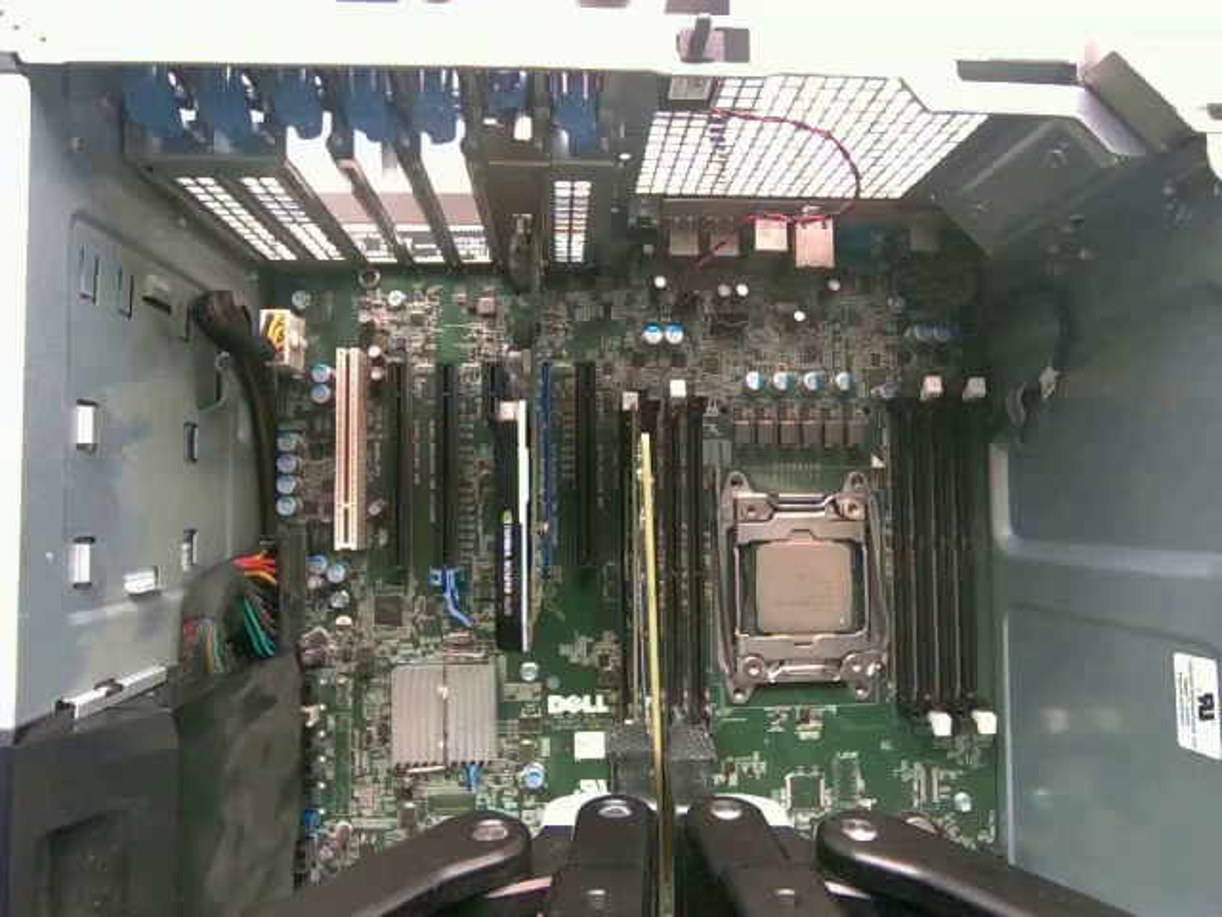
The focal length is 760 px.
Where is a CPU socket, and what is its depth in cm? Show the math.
Location: (799, 577)
Opposite edges: (797, 495), (803, 682)
Span in the image = √((803 - 797)² + (682 - 495)²) = 187 px
True span ≈ 8.3 cm
Depth = focal length · true span / span in the image = 760 · 8.3 / 187 = 33.7 cm
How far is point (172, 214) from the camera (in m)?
0.256
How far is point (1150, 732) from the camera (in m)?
0.257
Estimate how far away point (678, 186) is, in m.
0.300
